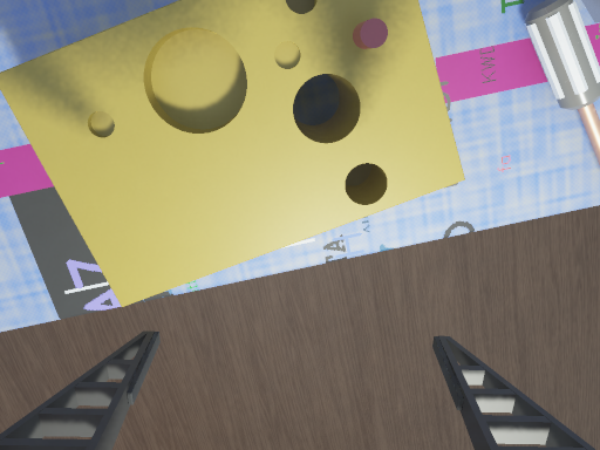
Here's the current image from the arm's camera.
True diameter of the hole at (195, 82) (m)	0.05
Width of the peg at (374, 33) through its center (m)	0.01
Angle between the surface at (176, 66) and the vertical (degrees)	90
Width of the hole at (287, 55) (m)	0.01
